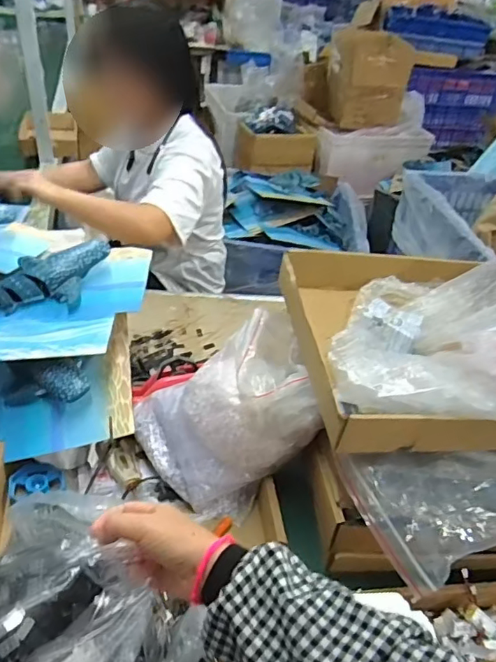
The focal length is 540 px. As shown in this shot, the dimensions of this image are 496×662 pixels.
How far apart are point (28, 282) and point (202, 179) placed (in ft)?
2.050

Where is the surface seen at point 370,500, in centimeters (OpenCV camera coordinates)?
(13.7, 19.0, 57.9)

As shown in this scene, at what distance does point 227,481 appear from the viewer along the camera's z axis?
2.330 ft

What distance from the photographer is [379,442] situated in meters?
0.799

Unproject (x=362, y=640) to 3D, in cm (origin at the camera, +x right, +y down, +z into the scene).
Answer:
(7.2, 19.3, 31.0)

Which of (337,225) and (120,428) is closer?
(120,428)

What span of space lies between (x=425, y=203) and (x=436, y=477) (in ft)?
3.784

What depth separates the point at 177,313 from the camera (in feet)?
4.006

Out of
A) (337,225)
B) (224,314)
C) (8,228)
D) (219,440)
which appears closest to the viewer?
(219,440)

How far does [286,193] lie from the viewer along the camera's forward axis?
7.669 ft

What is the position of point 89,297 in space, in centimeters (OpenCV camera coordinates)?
(-23.8, -4.8, 81.7)

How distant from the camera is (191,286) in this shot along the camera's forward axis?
155.3cm

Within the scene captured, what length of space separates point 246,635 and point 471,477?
1.243 feet

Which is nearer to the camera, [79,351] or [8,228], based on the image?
[79,351]

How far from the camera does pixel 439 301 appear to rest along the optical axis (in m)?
0.781

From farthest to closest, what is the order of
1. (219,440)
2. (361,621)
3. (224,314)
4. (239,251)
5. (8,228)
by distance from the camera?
(239,251) → (224,314) → (8,228) → (219,440) → (361,621)

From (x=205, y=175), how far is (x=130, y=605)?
3.521 feet

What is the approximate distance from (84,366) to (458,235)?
1044 millimetres

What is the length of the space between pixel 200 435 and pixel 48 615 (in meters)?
0.311

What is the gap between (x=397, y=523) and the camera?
563 millimetres

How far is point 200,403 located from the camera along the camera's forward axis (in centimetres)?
69.7

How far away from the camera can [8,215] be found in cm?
91.7

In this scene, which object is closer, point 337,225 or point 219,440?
point 219,440
